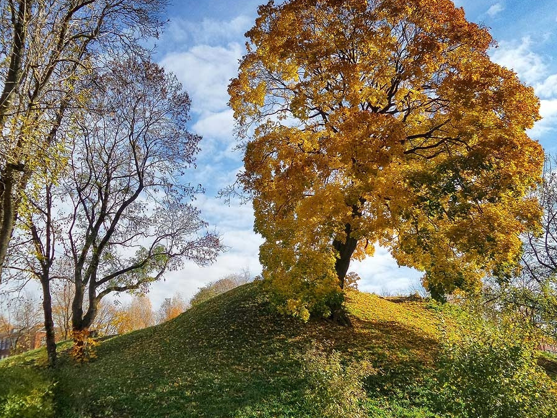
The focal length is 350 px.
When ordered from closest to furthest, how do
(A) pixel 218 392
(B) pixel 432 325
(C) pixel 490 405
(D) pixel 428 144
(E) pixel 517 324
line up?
(C) pixel 490 405
(E) pixel 517 324
(A) pixel 218 392
(D) pixel 428 144
(B) pixel 432 325

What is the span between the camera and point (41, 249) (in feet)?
38.5

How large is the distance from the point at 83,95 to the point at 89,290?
29.9ft

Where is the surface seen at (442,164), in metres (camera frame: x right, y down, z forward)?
(5.07, -1.39, 10.44)

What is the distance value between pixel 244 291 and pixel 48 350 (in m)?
8.87

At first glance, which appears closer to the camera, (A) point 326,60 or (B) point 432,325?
(A) point 326,60

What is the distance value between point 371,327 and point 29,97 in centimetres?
1309

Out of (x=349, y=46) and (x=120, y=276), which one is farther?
(x=120, y=276)

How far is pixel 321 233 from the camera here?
39.8 feet

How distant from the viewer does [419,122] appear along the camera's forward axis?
497 inches

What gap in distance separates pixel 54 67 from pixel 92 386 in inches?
407

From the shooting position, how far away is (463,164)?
10133mm

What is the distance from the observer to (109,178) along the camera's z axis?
13.4 meters

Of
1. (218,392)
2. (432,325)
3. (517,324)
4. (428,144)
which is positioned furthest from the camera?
(432,325)

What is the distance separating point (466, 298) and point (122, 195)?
12496mm

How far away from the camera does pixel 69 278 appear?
13467 mm

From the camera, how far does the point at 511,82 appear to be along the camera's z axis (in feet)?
33.9

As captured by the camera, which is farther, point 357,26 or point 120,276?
point 120,276

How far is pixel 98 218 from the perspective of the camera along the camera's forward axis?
1336cm

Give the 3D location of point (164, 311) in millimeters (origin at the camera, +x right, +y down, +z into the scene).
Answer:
(-19781, 17725, 61869)

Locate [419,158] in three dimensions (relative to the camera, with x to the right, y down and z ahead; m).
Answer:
(5.09, -1.83, 12.26)

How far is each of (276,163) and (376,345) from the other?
747 cm

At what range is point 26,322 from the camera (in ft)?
73.0
